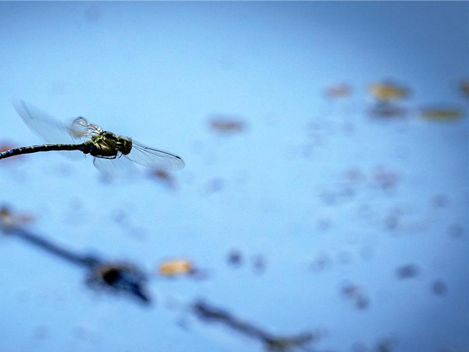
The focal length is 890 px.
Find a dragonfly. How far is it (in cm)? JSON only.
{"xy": [90, 144], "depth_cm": 39.2}
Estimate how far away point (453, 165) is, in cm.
65.0
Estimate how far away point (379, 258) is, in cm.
60.2
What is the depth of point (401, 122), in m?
0.676
